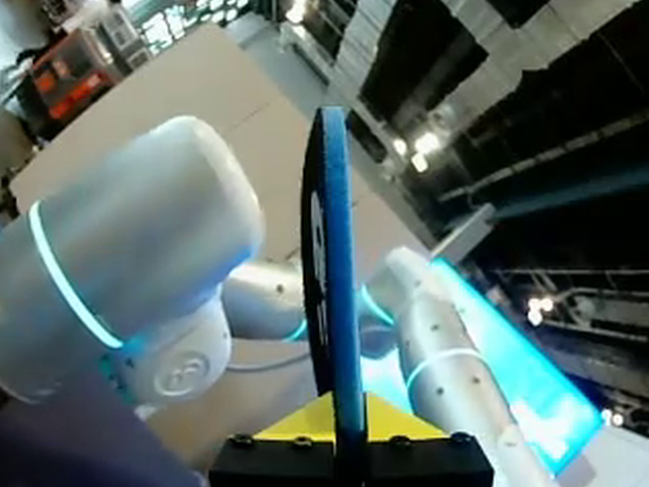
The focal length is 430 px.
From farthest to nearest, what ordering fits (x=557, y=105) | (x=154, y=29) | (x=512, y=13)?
(x=154, y=29) → (x=557, y=105) → (x=512, y=13)

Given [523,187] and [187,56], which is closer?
[187,56]

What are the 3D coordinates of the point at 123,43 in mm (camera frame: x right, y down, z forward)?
(-1937, -1854, 3479)

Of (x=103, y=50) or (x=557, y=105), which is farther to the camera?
(x=557, y=105)

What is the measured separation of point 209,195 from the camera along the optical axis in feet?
0.67

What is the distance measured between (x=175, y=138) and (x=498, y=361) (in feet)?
5.29

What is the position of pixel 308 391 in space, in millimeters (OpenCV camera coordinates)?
(-88, 731, 2051)

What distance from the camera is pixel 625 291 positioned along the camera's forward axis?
536.2 centimetres

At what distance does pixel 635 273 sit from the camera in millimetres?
4983

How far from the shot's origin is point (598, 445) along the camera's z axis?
7.983 ft

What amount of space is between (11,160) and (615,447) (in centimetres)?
499.9

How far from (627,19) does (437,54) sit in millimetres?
3051

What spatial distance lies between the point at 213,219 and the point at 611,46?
4873 mm

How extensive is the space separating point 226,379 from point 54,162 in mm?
1657

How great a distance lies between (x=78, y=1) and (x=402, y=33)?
5033 mm

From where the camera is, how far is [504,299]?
27.783 ft

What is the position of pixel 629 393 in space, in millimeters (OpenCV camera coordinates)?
(5766, 2982, 6437)

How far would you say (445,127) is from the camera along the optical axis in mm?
6510

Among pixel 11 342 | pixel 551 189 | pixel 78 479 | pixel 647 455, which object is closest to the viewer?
pixel 11 342

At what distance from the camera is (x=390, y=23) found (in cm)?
581.2

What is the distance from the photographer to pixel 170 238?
0.655 feet

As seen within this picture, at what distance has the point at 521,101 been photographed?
5173mm

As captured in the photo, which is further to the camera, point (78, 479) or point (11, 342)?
point (78, 479)
